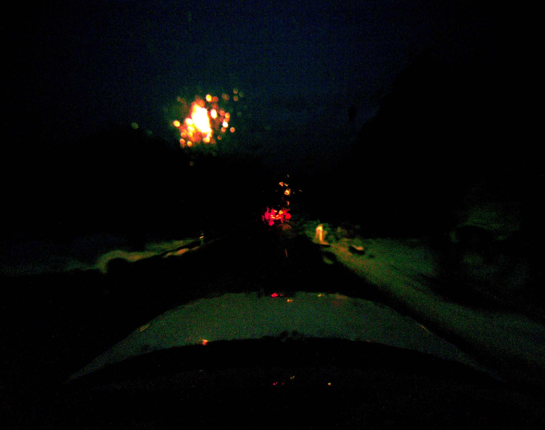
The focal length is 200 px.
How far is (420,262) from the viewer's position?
5.73m

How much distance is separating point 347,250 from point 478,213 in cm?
498

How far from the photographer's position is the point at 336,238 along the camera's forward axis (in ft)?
44.9

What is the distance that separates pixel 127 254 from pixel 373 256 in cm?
1128

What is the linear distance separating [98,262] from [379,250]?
1145cm

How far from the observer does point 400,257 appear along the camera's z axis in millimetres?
6428

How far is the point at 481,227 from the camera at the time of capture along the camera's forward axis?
3.50m

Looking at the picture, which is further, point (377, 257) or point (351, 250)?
point (351, 250)

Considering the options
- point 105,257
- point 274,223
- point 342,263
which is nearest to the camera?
point 342,263

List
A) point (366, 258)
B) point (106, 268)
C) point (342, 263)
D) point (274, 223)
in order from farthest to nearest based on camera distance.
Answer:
point (274, 223) > point (106, 268) > point (366, 258) > point (342, 263)

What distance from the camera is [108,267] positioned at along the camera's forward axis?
7.93m

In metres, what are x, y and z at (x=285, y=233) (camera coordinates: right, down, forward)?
(0.77, 1.58, 16.75)

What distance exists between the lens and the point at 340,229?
12682mm

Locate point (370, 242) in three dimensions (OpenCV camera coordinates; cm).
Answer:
(493, 146, 1064)

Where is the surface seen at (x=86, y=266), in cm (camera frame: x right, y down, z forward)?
(-749, 206, 805)

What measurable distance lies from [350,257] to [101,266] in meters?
9.39

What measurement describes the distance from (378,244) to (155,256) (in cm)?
1078

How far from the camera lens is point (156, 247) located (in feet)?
40.6

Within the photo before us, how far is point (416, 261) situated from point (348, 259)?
1888mm

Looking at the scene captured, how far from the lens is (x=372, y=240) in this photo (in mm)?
10668

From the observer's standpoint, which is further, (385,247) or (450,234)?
(385,247)

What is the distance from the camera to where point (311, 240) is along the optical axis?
12.1m

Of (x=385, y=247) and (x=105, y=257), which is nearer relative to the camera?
(x=385, y=247)
